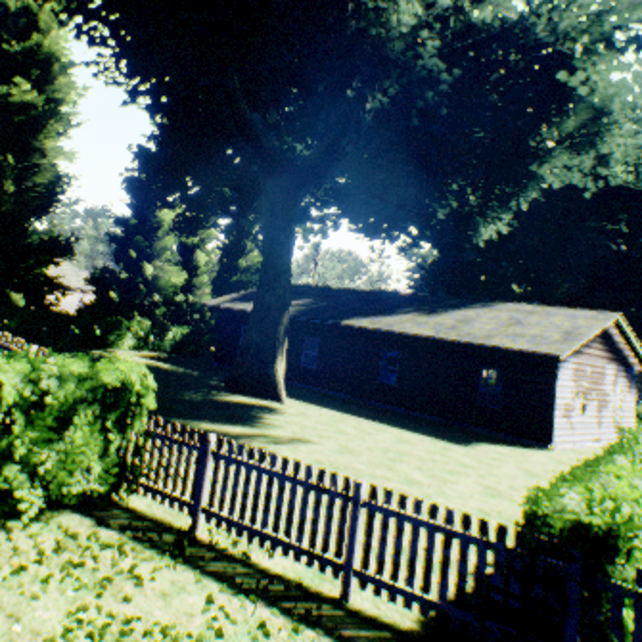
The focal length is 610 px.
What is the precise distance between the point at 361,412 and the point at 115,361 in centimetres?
1735

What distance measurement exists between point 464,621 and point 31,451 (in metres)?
5.77

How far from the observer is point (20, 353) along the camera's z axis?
8.79m

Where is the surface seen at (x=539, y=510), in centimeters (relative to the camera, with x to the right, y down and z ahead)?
(224, 189, 714)

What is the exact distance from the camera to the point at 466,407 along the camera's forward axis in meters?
27.7

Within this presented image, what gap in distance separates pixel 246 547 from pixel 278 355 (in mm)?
17363

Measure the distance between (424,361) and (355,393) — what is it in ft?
13.6

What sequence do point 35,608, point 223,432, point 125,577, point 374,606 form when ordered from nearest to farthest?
point 35,608 < point 125,577 < point 374,606 < point 223,432

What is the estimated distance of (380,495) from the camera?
45.5 feet

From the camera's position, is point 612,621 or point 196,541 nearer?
point 612,621

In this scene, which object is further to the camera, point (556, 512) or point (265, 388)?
point (265, 388)

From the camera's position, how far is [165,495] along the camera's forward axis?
10011 mm

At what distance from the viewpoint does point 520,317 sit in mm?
29358

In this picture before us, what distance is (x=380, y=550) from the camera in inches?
325

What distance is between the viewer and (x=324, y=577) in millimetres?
8947

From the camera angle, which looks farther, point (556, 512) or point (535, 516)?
point (535, 516)

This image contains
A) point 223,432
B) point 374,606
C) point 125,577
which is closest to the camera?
point 125,577

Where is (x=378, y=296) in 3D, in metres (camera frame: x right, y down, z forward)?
(3.17, -1.68, 35.89)

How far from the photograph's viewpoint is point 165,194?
30.5 metres

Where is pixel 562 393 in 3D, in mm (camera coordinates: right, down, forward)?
(9307, 2545, 25885)

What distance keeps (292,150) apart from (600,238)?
20.1 meters

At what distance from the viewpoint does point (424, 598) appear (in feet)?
26.0

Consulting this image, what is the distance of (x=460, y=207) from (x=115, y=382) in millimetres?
18957
